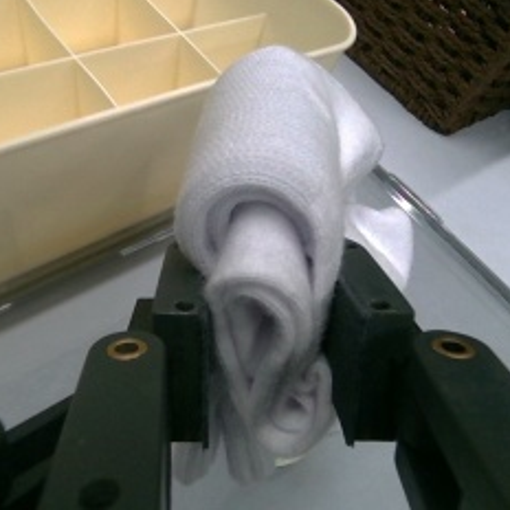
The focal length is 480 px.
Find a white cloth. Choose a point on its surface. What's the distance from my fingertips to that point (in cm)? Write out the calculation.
Where the fingertips would meet: pixel (254, 278), depth ≈ 11.4 cm
White cloth: pixel (286, 139), depth ≈ 8.3 cm
Forward = object depth − fingertip depth = 8.3 − 11.4 = -3.1 cm
Right of the fingertips ≈ 0.3 cm
Down from the fingertips ≈ -2.6 cm
Straight-line distance = √(forward² + right² + down²) = √((-3.1)² + 0.3² + (-2.6)²) = 4.1 cm
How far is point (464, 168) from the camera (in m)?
0.302
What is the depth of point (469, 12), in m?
0.271
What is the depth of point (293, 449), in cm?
8.5
